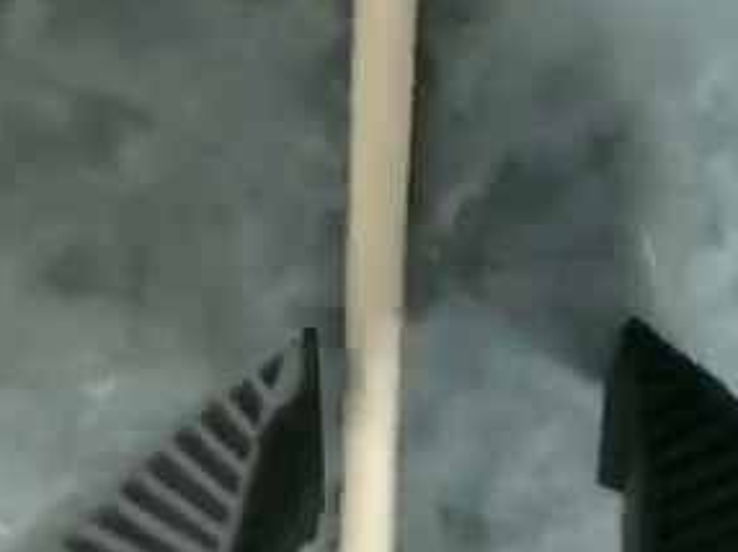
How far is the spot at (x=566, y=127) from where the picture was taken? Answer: 0.116 m or so.
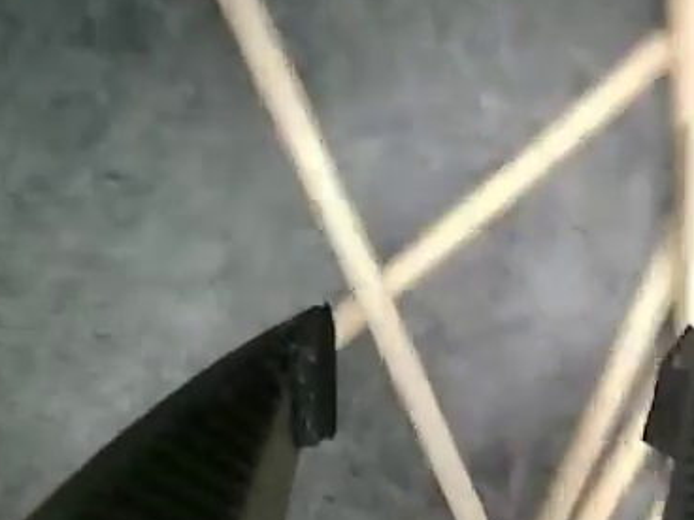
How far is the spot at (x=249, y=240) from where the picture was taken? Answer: 0.162 m or so.
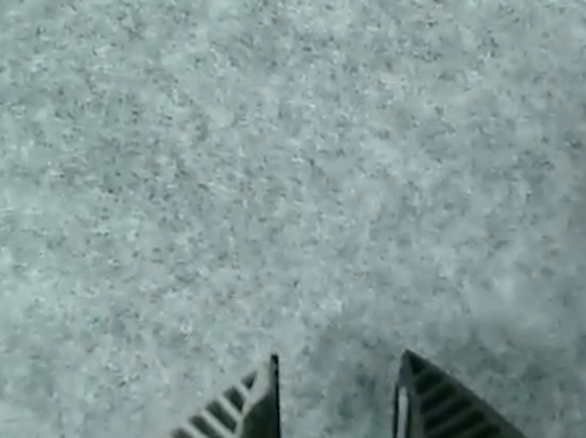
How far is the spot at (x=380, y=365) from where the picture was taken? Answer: 0.151 m or so.
